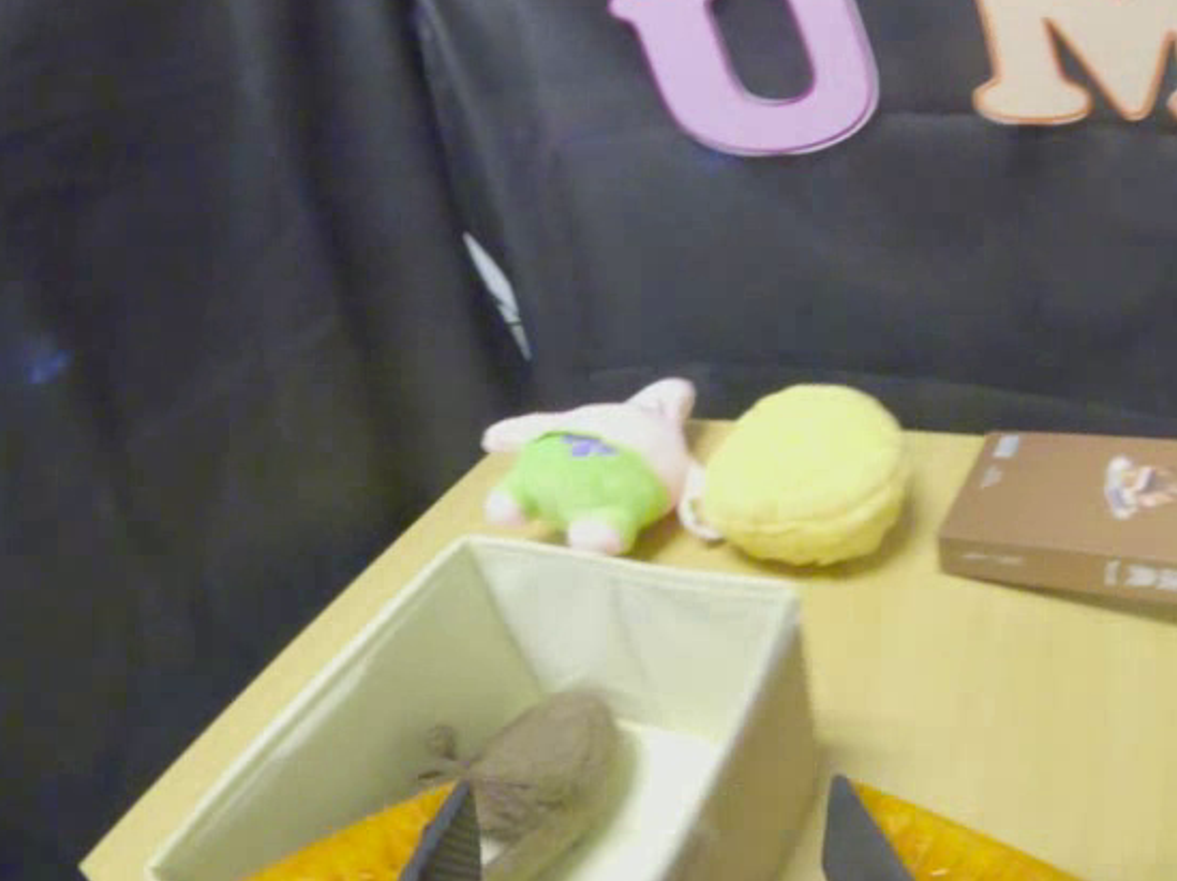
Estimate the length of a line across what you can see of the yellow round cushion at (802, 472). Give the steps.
Real size ≈ 15.5 cm
Edges: (711, 457), (906, 490)
Apparent size = √((906 - 711)² + (490 - 457)²) = 198 px
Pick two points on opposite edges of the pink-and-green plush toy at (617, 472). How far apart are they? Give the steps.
Real size ≈ 18.9 cm
Edges: (487, 505), (691, 454)
Apparent size = √((691 - 487)² + (505 - 454)²) = 210 px
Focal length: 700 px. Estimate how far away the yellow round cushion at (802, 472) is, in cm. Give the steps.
Depth = focal length · real size / apparent size = 700 · 15.5 / 198 = 54.8 cm
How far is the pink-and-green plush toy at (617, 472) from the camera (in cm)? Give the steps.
Depth = focal length · real size / apparent size = 700 · 18.9 / 210 = 63.0 cm
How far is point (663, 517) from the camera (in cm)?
65.6
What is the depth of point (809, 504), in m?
0.503
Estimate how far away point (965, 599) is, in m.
0.487
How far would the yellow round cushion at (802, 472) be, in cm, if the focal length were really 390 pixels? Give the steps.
Depth = focal length · real size / apparent size = 390 · 15.5 / 198 = 30.5 cm
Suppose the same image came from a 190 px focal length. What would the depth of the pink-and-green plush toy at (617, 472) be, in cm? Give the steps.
Depth = focal length · real size / apparent size = 190 · 18.9 / 210 = 17.1 cm
